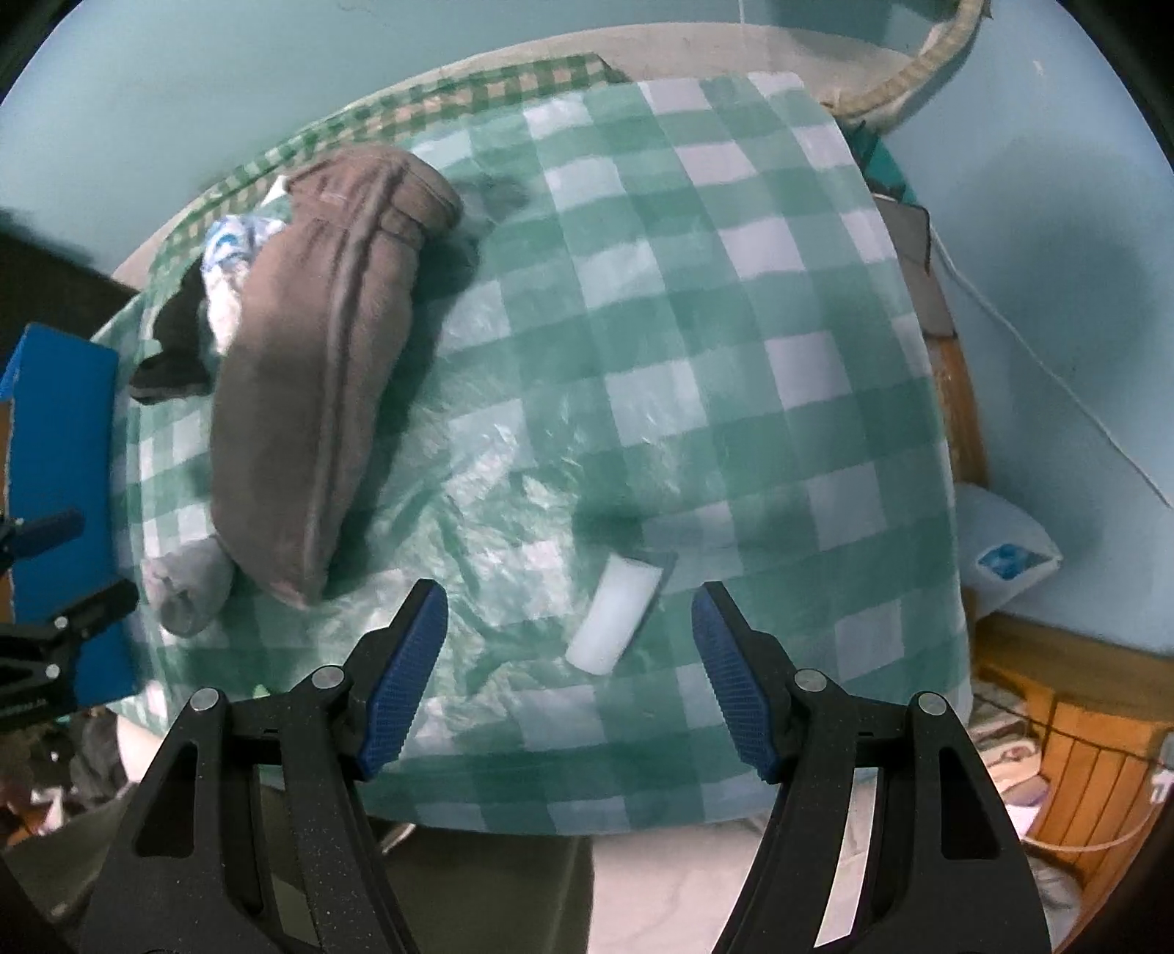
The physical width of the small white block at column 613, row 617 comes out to 19 mm.
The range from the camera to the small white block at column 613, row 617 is 163 mm.
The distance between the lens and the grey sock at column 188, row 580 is 166 mm.
